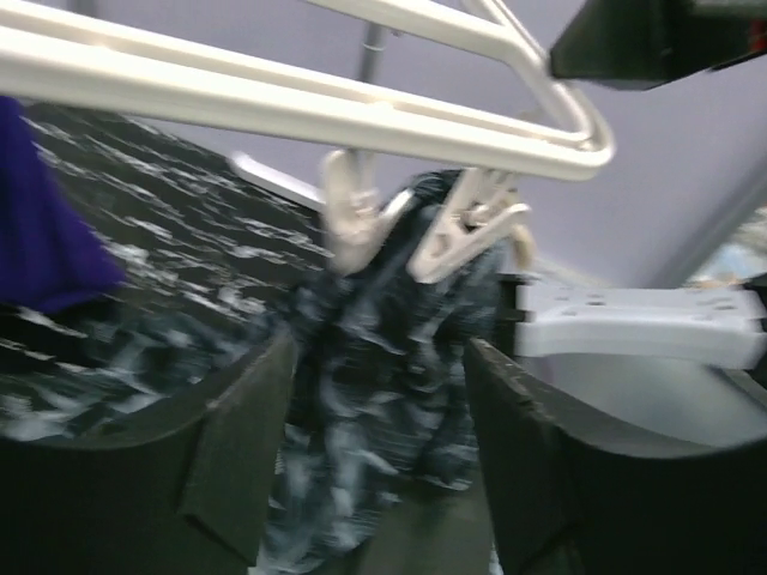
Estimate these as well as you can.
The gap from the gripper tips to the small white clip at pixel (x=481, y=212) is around 13.6 centimeters.
